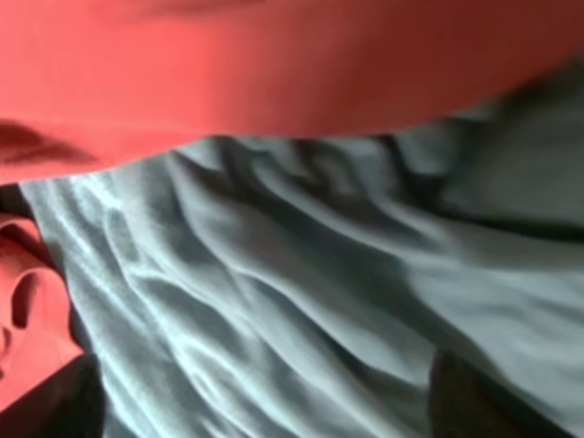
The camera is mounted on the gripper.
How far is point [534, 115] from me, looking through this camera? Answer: 4.5 inches
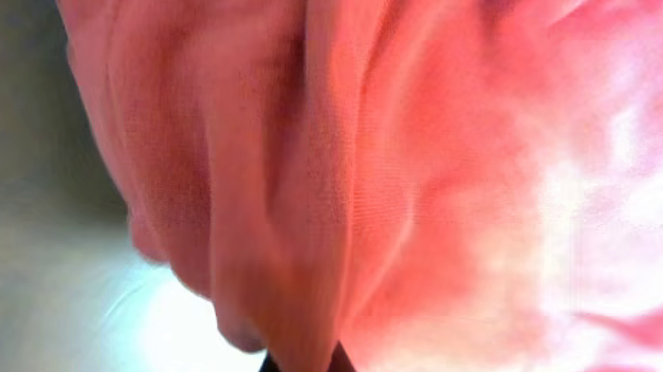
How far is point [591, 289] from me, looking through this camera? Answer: 6.5 inches
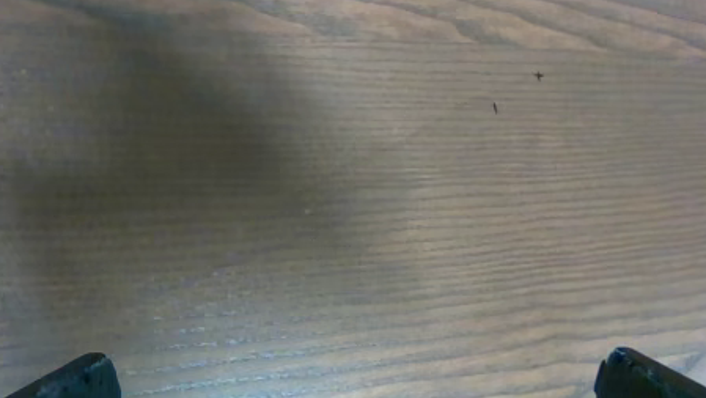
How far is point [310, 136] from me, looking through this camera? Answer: 8.9 inches
